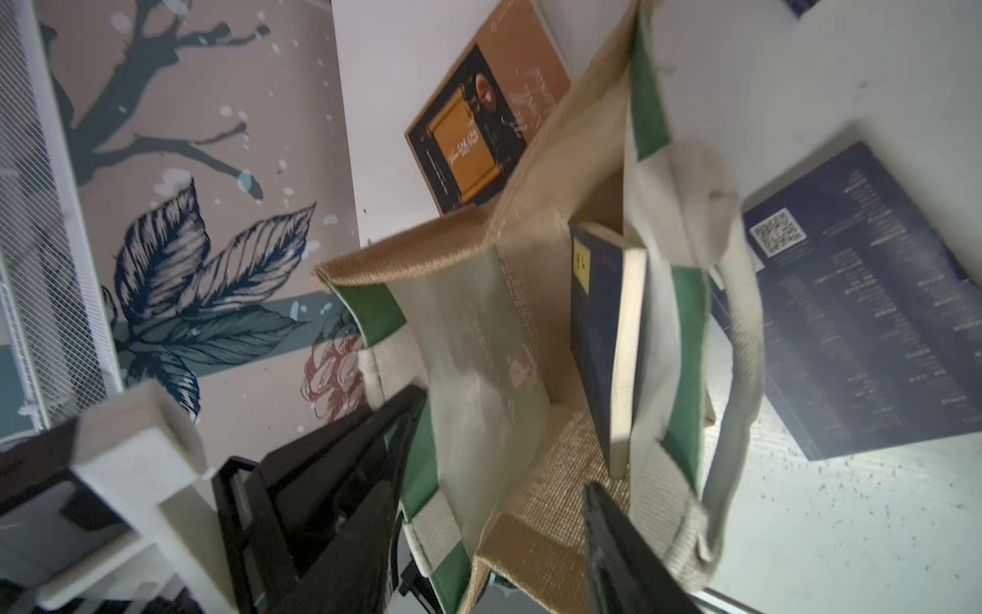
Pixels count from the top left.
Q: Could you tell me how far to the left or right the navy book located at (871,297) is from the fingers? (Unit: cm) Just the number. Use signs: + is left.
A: -26.3
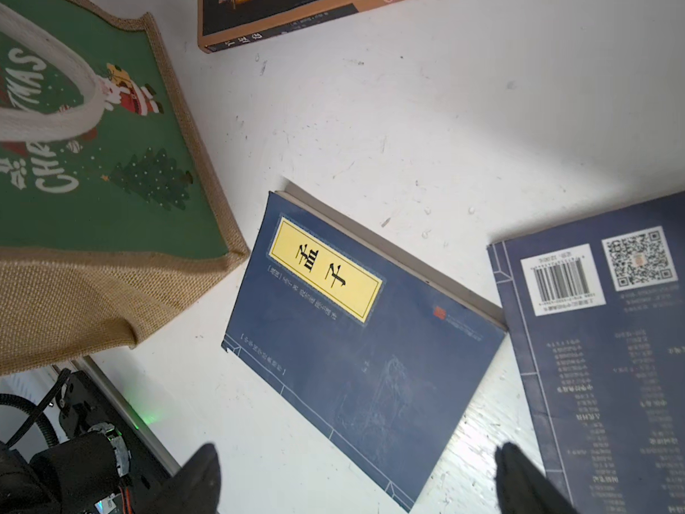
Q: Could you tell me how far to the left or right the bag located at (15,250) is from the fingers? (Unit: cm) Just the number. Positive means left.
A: +17.5
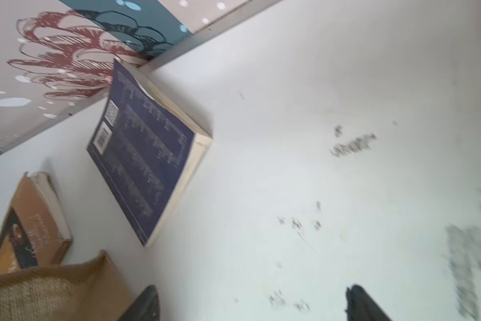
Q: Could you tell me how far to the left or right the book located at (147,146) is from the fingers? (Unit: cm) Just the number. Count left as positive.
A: +12.1
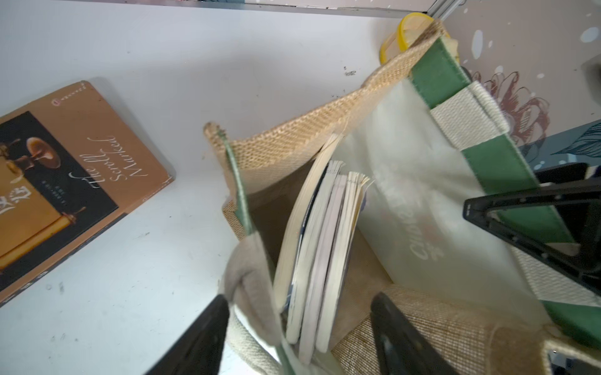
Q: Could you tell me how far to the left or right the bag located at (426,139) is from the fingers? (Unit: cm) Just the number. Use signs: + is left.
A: -11.6
